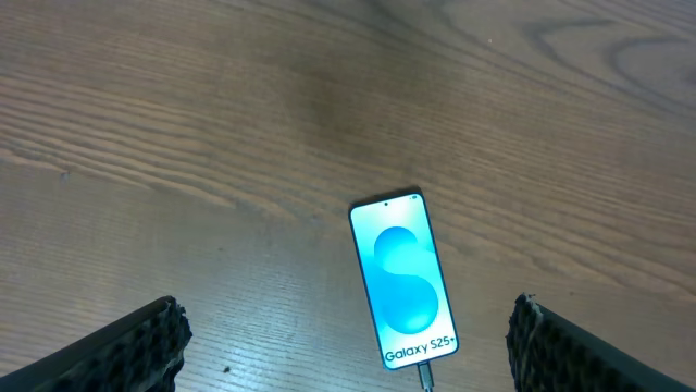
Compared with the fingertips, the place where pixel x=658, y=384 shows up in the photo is lower.
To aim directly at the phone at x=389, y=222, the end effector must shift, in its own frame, down.
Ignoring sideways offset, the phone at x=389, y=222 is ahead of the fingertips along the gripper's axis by 22 centimetres.
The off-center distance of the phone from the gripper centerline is 4 centimetres right.
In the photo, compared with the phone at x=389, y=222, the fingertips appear lower.
